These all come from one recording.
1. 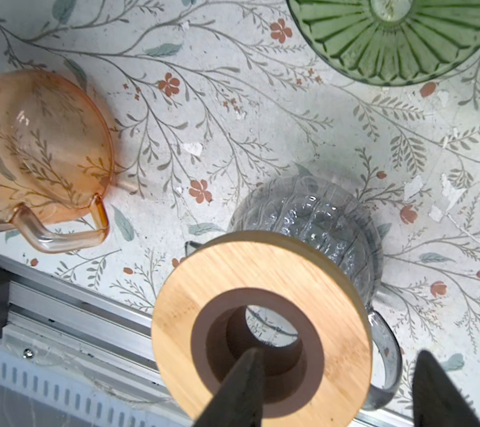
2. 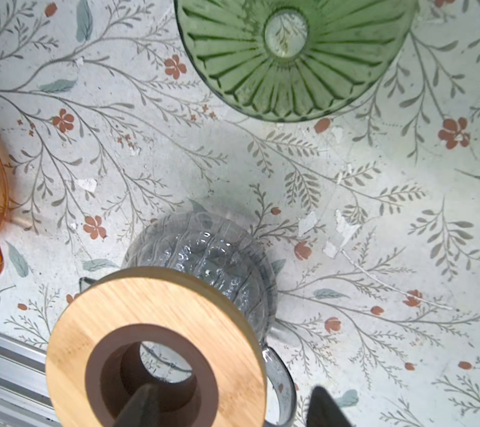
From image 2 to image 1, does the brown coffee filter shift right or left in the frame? right
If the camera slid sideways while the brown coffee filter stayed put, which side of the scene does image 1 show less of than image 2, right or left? right
